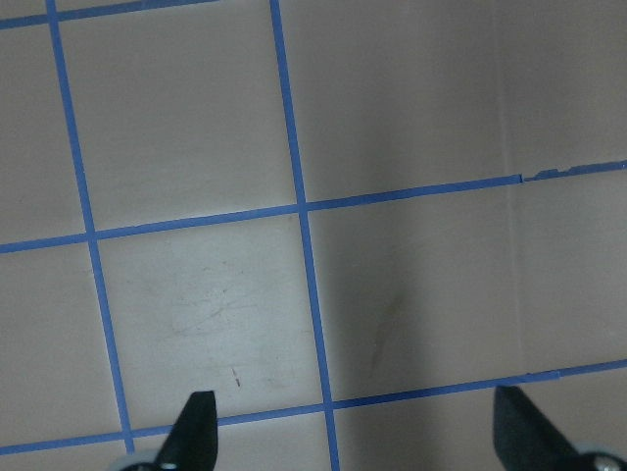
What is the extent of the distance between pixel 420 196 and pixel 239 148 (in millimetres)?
213

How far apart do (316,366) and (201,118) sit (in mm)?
315

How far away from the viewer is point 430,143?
0.516 meters

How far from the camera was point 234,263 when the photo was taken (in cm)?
52.5

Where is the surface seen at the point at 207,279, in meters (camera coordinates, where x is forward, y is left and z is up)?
(0.525, 0.126, -0.048)

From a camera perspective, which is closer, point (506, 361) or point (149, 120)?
point (149, 120)

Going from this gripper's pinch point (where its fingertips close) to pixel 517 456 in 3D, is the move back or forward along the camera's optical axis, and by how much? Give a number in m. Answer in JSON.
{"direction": "back", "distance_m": 0.032}

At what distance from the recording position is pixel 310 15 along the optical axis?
0.498m

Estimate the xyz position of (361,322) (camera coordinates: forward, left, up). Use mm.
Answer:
(536, -53, -100)

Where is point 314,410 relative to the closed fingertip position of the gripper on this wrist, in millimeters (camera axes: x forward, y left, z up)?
(386, 14, -150)

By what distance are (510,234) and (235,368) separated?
359 mm

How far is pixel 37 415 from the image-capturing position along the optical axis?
536 mm

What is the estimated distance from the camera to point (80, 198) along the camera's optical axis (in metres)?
0.512

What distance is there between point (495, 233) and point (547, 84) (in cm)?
17.6

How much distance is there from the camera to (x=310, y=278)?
52.9 cm

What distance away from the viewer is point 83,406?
1.762 ft

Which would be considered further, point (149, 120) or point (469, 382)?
point (469, 382)

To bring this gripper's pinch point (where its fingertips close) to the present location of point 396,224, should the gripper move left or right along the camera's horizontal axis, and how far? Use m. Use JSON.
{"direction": "right", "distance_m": 0.080}

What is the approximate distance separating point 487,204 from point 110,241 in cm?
43.4

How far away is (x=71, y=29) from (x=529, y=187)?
21.28 inches

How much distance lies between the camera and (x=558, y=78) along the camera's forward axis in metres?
0.511

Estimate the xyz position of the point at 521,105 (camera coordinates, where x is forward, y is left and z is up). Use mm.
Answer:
(513, -232, 149)

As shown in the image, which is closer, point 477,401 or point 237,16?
point 237,16

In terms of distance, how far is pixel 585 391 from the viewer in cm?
55.2

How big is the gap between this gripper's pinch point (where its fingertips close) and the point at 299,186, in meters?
0.377
